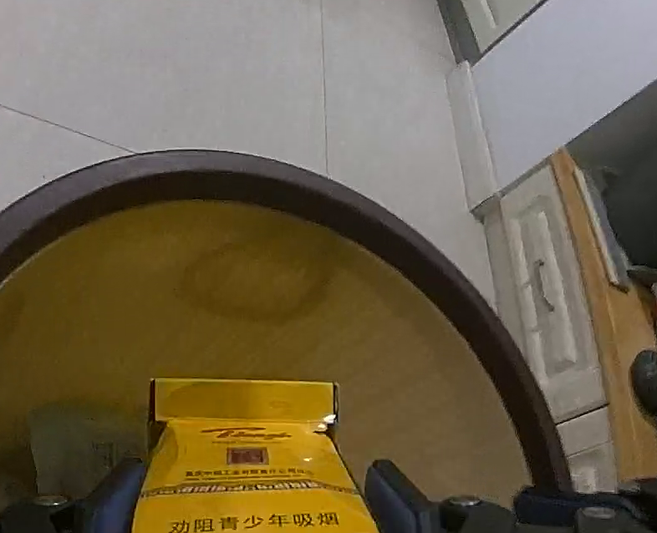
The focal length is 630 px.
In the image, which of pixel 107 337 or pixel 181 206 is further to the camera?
pixel 107 337

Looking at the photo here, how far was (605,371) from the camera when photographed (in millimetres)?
923

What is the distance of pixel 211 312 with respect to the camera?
0.276 m

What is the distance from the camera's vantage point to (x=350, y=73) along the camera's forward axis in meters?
1.304

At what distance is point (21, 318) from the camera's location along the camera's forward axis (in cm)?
19.4

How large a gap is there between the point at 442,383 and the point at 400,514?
0.546ft

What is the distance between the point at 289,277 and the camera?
0.265m

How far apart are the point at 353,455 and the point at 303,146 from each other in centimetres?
82.8

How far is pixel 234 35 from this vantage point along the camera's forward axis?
3.710 feet

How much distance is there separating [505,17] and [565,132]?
19.53 inches

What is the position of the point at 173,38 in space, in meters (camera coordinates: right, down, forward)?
(-0.262, -0.406, 1.024)

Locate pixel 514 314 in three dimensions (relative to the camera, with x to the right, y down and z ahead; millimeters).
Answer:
(356, 86, 1152)

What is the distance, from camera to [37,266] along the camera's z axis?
0.573 ft

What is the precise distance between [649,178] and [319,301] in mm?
988

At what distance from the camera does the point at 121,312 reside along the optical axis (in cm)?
25.5

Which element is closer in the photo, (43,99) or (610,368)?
(43,99)

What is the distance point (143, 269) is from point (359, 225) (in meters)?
0.086

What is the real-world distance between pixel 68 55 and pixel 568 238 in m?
0.901

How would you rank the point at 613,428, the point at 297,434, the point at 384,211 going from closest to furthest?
the point at 297,434 → the point at 384,211 → the point at 613,428

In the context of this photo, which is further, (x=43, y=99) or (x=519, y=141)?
(x=519, y=141)

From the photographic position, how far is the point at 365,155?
1.181 m

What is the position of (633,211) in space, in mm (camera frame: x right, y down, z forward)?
(568, -111, 1061)

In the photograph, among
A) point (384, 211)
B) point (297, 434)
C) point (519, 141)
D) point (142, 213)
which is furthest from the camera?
point (519, 141)
